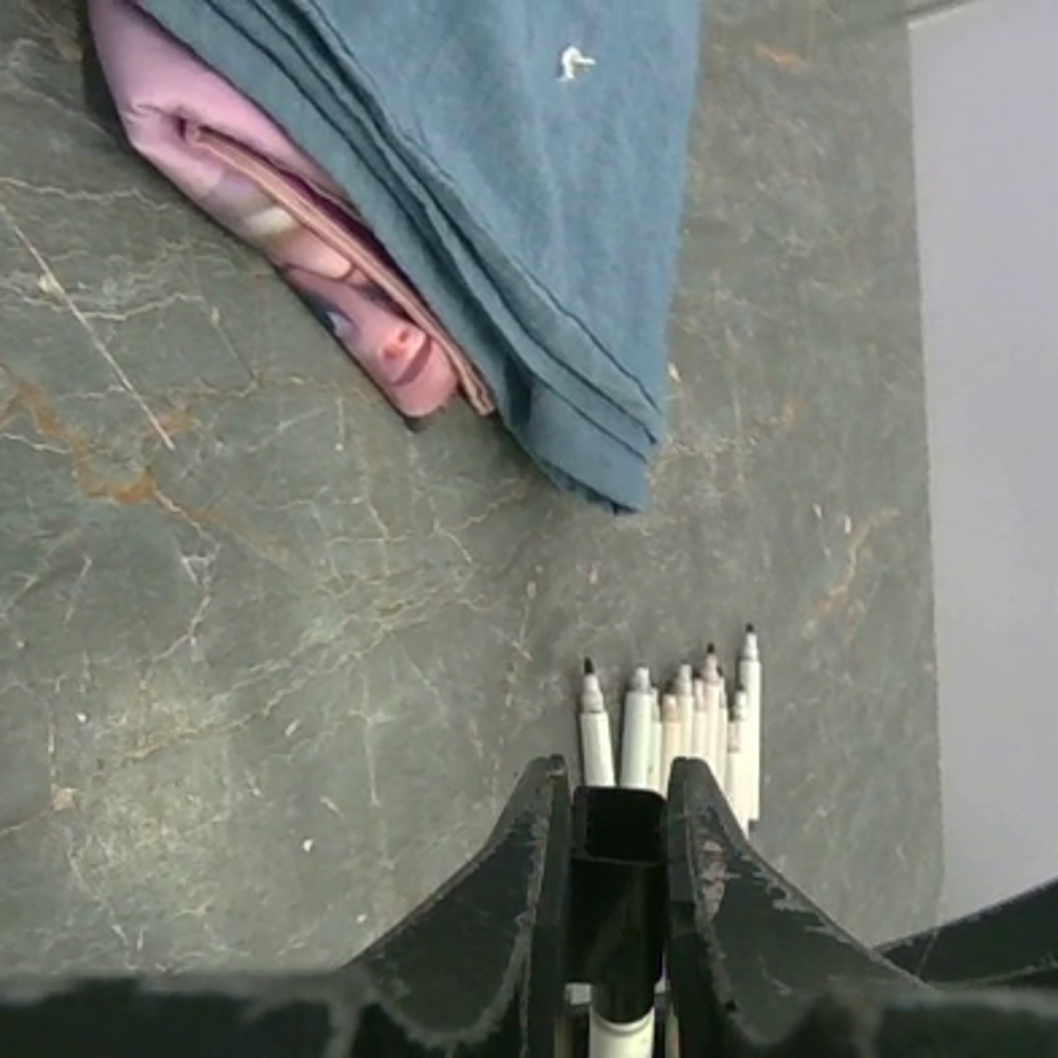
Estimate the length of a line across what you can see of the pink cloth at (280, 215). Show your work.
True size ≈ 2.1 cm
Endpoints: (252, 244), (322, 173)
Size in pixels = √((322 − 252)² + (244 − 173)²) = 100 px
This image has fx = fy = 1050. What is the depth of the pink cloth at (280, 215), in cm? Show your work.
Depth = focal length × true size / size in pixels = 1050 × 2.1 / 100 = 22.1 cm
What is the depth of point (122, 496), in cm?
20.1
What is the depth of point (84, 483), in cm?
19.4
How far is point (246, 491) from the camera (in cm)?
22.6
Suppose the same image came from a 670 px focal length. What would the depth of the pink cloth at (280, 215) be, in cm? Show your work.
Depth = focal length × true size / size in pixels = 670 × 2.1 / 100 = 14.1 cm
